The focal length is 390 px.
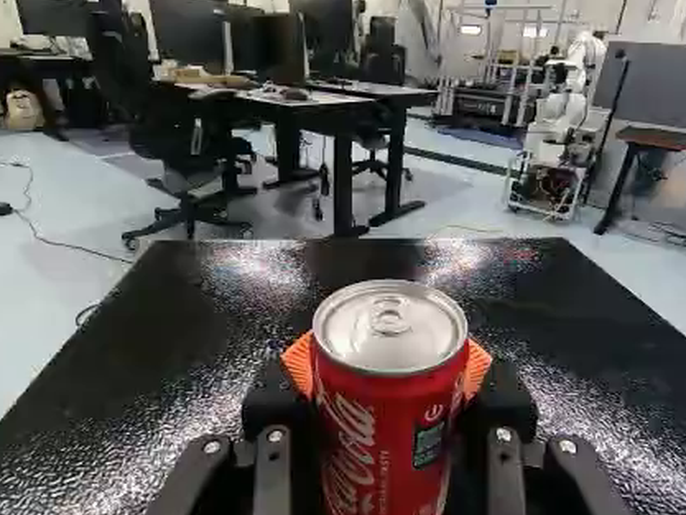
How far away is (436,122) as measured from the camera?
610.1 centimetres

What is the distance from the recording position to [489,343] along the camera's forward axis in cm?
28.7

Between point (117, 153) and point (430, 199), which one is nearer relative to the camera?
point (430, 199)

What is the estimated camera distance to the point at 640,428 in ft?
0.700

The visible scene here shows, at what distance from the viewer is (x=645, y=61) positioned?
254.1cm

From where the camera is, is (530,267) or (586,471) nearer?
(586,471)

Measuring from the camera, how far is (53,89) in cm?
472.2

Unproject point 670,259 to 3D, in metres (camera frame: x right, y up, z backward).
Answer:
(2.028, -0.008, -2.219)

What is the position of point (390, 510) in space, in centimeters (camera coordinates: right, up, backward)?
(1.8, -9.5, -14.1)

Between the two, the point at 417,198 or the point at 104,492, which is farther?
the point at 417,198

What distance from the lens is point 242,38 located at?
2.556 meters

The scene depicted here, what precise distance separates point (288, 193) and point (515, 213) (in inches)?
68.96

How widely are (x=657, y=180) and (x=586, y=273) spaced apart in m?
3.085

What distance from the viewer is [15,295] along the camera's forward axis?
5.875 feet

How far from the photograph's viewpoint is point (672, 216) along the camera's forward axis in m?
2.629

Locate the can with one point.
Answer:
(389, 433)

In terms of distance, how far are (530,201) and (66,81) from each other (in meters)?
5.052

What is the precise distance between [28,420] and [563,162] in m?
3.024
